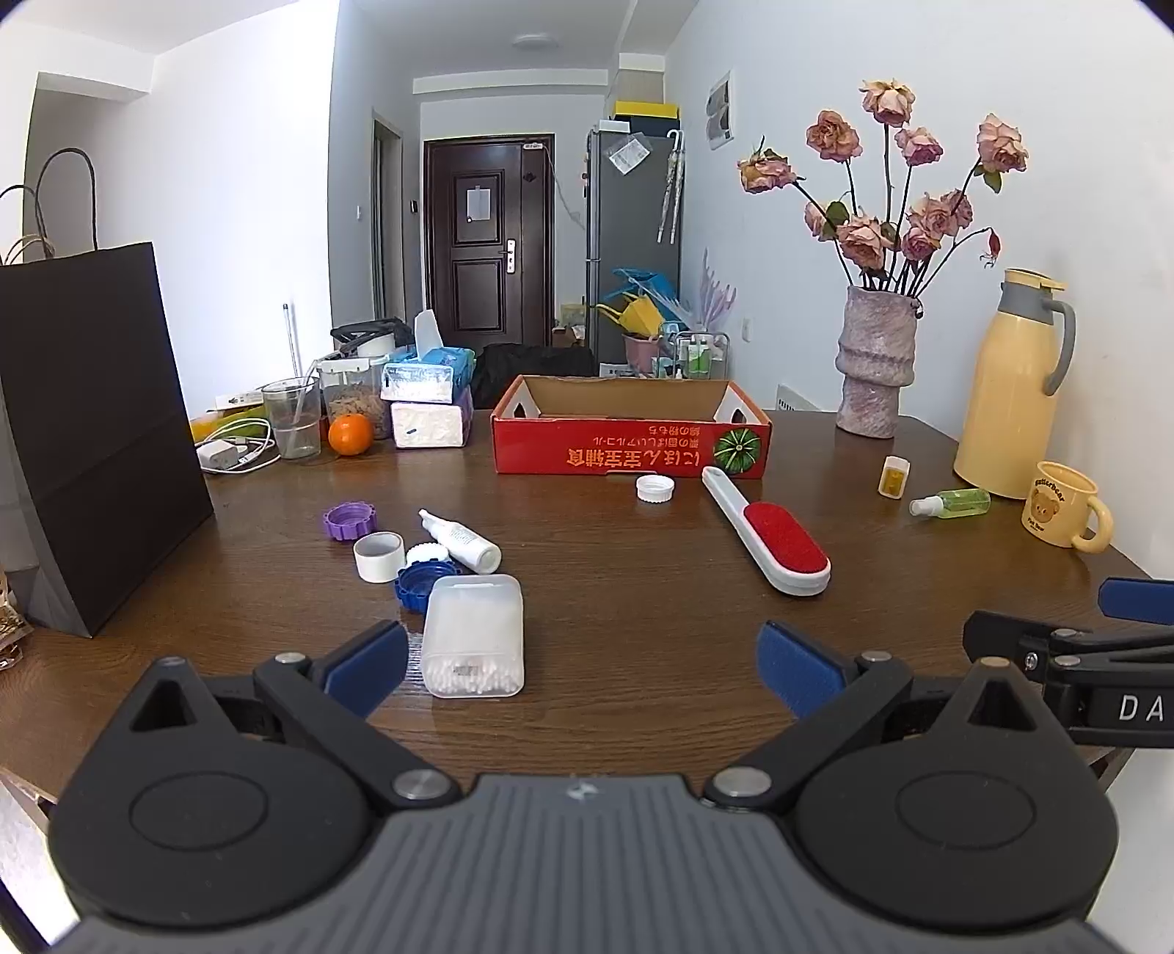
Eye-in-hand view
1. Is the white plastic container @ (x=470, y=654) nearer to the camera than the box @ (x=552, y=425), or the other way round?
The white plastic container
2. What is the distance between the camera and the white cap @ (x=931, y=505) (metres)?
0.536 m
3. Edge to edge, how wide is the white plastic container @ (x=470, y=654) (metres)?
0.063 m
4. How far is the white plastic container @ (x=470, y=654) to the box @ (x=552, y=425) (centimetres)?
35.1 cm
